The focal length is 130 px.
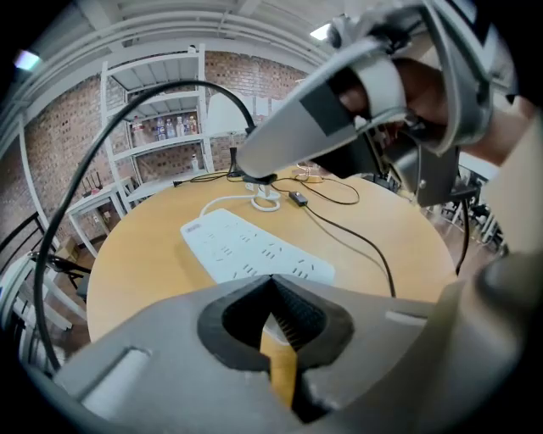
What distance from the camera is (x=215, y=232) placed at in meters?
0.181

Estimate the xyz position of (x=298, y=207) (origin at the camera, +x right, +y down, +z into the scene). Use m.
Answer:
(0.066, -0.018, 0.308)

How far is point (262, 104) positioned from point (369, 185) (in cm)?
211.5

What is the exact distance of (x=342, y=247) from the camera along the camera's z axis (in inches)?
7.45

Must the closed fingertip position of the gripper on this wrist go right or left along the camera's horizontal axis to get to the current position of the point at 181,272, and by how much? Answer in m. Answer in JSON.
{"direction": "left", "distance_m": 0.133}

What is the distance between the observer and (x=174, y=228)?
0.779 ft

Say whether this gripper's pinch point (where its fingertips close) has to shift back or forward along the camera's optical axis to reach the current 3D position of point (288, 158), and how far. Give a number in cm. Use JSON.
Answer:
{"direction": "back", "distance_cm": 4.4}

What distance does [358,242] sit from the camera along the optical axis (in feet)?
0.644

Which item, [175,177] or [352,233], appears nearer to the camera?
[352,233]

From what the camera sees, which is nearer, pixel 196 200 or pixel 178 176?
pixel 196 200

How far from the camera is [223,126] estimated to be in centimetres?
42.0

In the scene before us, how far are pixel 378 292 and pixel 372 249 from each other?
82 mm

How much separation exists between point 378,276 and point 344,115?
19.9cm

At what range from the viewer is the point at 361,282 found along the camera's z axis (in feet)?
0.439

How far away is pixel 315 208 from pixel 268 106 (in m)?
2.290

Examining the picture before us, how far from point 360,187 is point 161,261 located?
0.632 metres

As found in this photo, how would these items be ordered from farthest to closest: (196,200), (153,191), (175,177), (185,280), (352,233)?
(175,177), (153,191), (196,200), (352,233), (185,280)

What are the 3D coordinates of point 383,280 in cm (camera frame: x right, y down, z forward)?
(15.2, 9.1, 13.0)

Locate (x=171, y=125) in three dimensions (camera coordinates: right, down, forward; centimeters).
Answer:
(-94.4, -85.3, 88.7)

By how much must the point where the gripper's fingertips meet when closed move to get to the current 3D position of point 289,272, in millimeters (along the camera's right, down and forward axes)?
(11, 7, 16)

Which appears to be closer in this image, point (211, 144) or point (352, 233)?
point (352, 233)

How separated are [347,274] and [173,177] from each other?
1809 mm

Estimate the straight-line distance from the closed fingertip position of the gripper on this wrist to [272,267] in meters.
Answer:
0.023

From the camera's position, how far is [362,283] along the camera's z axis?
132mm

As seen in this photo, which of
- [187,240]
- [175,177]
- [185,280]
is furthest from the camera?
[175,177]

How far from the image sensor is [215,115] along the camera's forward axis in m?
0.406

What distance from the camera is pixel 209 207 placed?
0.309 meters
